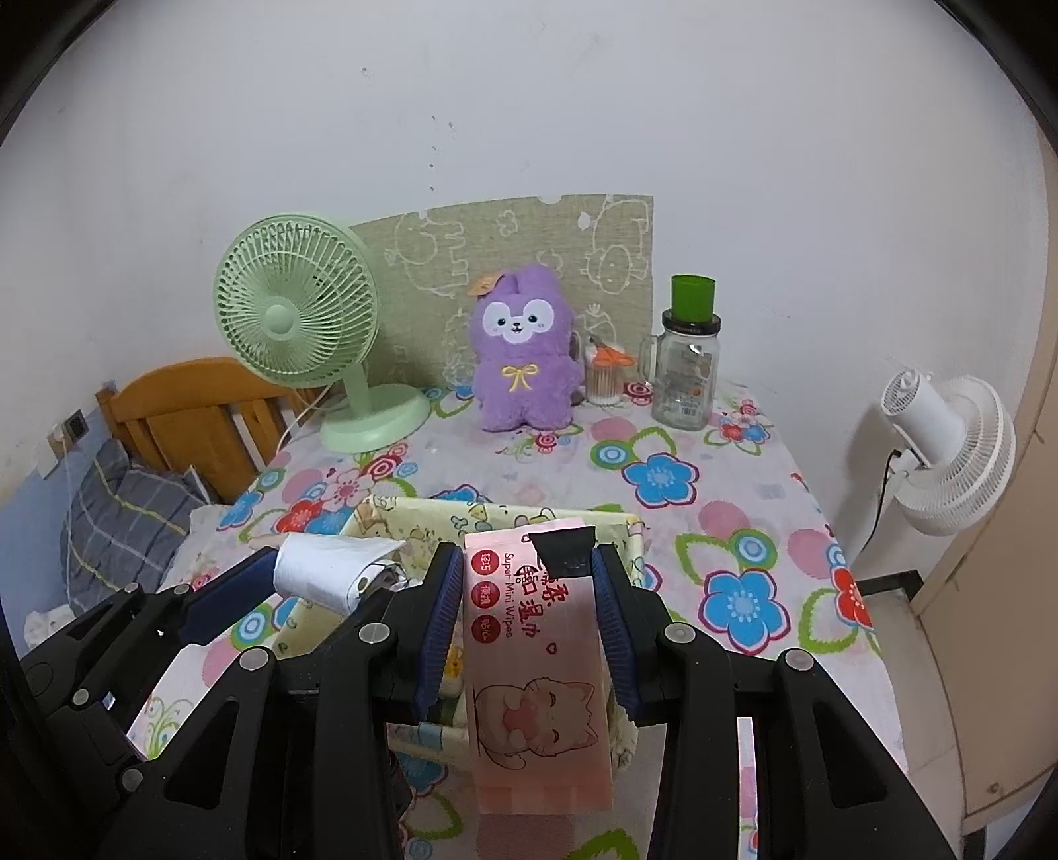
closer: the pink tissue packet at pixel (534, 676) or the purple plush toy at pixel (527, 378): pink tissue packet
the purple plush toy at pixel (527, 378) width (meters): 0.118
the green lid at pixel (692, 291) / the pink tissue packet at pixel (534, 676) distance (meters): 0.419
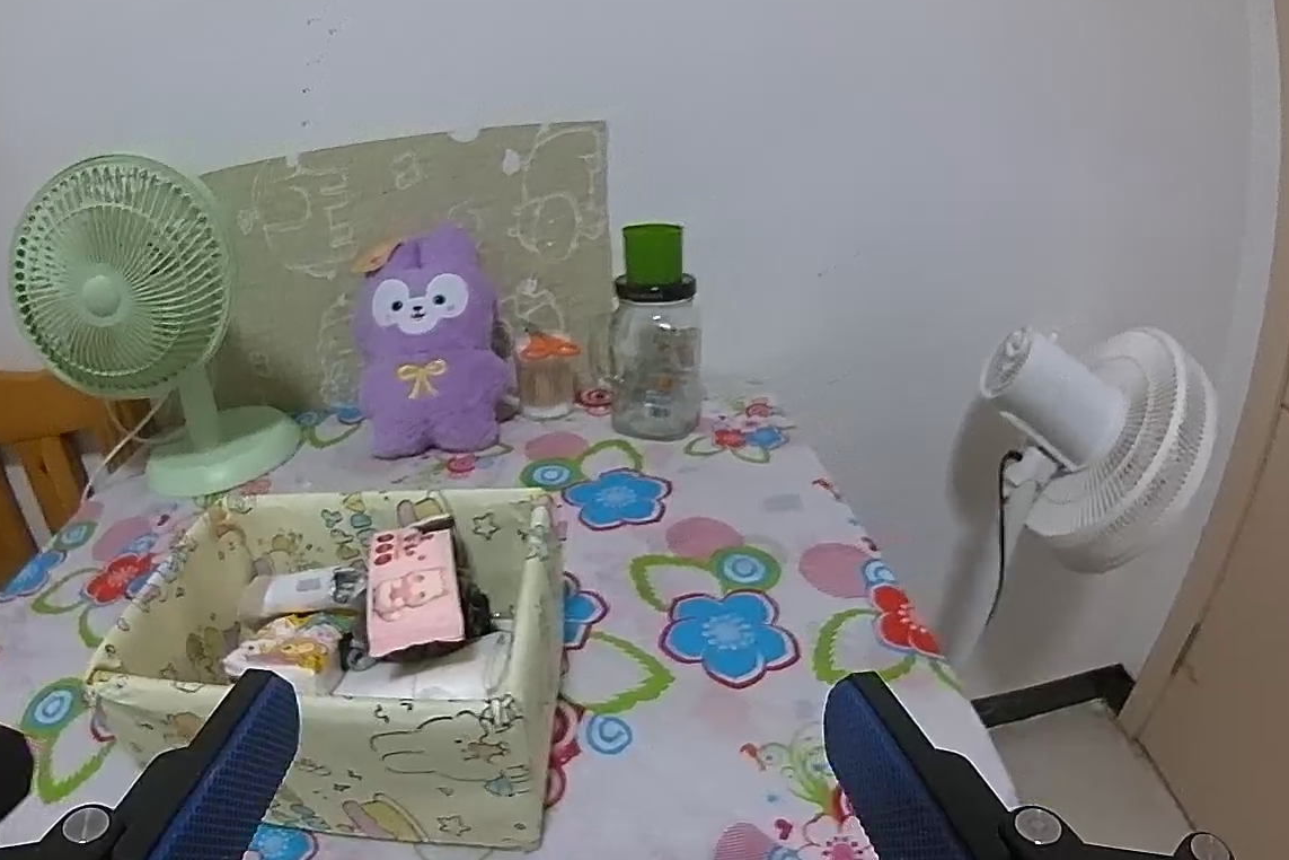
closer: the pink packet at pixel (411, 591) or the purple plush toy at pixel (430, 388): pink packet
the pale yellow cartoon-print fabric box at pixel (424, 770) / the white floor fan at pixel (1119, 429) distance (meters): 0.712
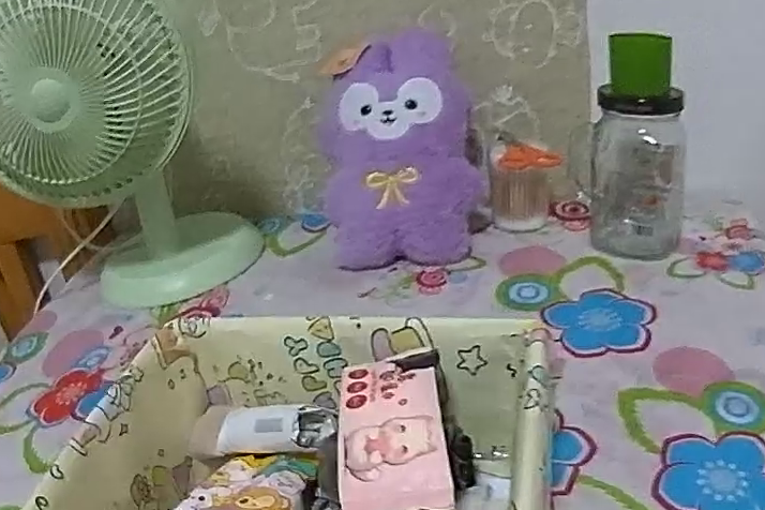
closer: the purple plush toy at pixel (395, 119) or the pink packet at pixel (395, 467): pink packet
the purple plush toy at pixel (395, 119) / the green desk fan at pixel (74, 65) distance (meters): 0.268
